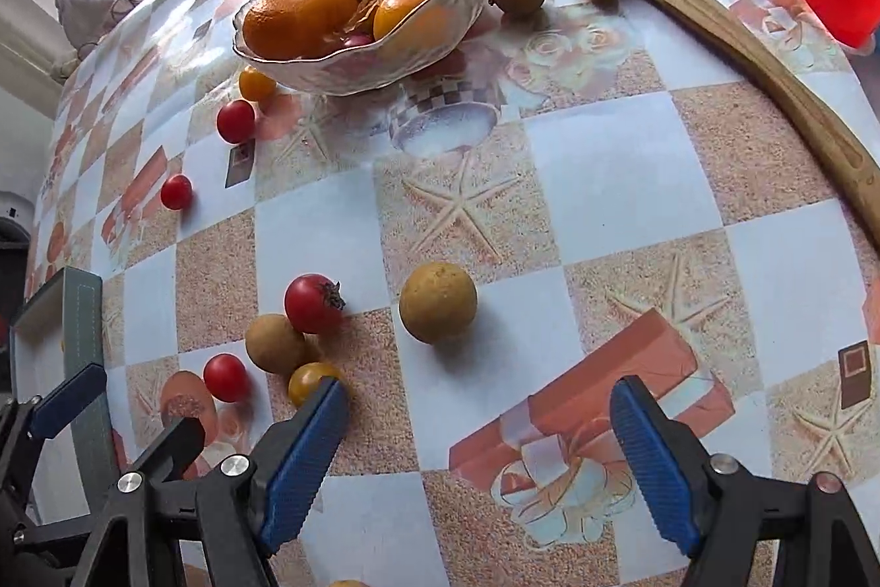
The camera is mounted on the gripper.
<question>If this photo were rotated a quarter turn clockwise, would the tan fruit at (437,301) end up above or below the long wooden strip?
[1] below [2] above</question>
<answer>[2] above</answer>
<question>With pixel columns counted from the left edge, is the centre column minus the long wooden strip's column positive or negative?
[1] positive [2] negative</question>
<answer>[2] negative</answer>
